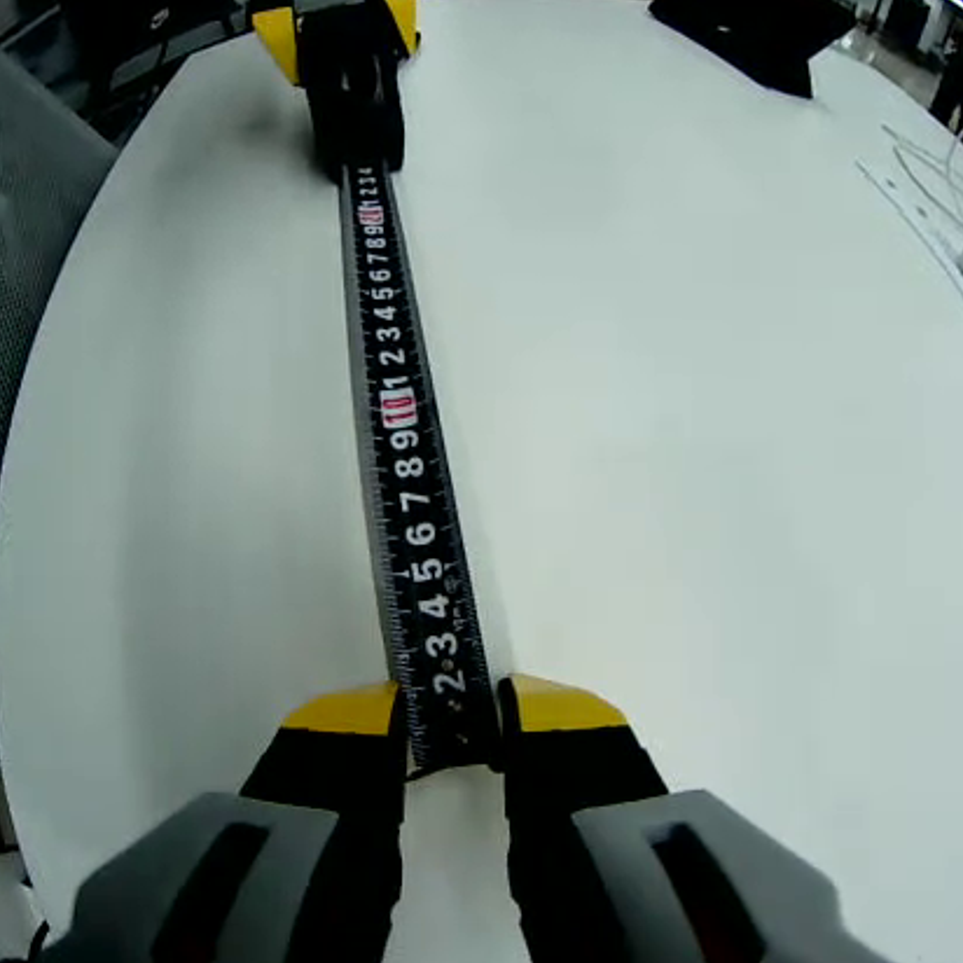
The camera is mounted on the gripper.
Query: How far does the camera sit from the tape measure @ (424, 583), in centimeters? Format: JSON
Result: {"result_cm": 13}
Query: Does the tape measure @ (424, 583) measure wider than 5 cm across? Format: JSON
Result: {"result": false}
